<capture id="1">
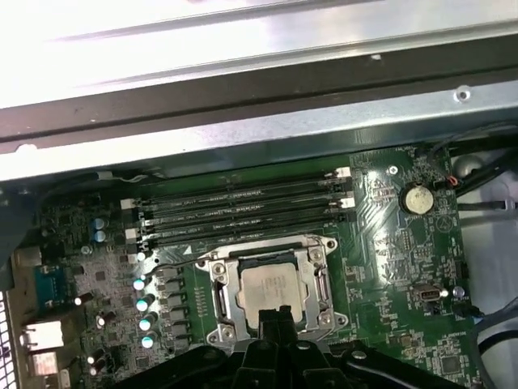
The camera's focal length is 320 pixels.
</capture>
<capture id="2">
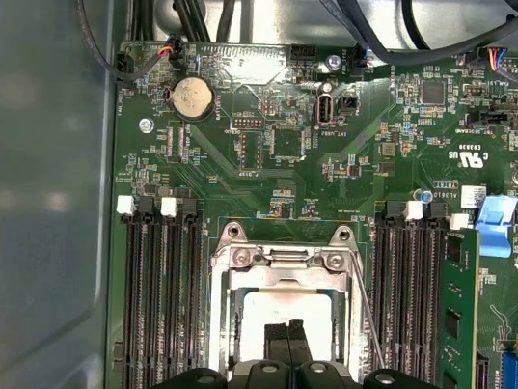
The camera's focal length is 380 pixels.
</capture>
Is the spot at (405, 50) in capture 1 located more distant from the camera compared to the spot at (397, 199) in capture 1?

No

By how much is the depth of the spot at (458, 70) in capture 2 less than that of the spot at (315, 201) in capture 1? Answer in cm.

4 centimetres

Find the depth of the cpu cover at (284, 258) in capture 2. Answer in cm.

19 centimetres

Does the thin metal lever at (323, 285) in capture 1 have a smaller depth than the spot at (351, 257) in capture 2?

No

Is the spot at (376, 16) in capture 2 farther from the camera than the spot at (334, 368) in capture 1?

Yes

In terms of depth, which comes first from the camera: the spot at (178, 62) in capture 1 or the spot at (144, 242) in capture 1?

The spot at (144, 242) in capture 1

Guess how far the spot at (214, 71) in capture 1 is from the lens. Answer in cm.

26 centimetres

